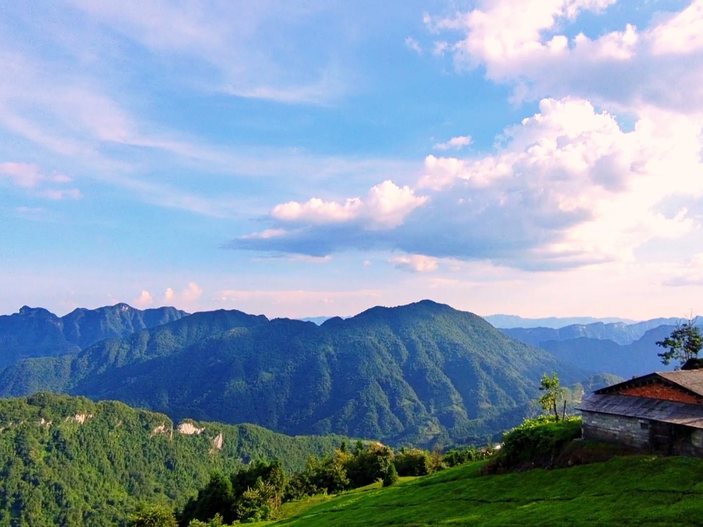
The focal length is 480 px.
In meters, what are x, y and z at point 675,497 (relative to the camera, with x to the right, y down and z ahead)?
(15.13, 10.91, 21.65)

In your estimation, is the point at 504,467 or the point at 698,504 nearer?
the point at 698,504

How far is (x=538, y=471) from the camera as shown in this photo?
110ft

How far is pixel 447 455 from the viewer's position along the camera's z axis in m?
77.4

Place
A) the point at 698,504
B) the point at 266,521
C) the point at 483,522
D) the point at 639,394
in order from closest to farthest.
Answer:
the point at 698,504 < the point at 483,522 < the point at 639,394 < the point at 266,521

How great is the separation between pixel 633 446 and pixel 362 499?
95.1 feet

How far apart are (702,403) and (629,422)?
4.54m

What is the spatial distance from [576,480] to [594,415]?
6946mm

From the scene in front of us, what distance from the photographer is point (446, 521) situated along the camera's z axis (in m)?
28.3

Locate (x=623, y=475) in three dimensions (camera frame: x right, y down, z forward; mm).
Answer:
(15648, 12178, 26816)

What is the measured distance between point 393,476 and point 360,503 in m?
18.2

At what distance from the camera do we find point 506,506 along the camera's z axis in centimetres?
2842

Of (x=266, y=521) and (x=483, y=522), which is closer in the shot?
(x=483, y=522)

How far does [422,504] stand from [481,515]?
992 cm

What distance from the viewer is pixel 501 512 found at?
2679 centimetres

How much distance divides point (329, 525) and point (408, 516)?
8.84 m

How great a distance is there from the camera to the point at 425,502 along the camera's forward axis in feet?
120

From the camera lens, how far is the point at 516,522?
23.8 metres

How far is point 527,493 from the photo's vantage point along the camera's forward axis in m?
29.7

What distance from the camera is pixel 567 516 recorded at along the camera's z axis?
22.4m

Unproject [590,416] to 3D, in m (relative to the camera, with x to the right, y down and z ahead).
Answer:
(17.77, 11.33, 34.76)

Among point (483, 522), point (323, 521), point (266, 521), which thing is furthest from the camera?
point (266, 521)

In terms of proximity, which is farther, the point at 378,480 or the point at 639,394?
the point at 378,480
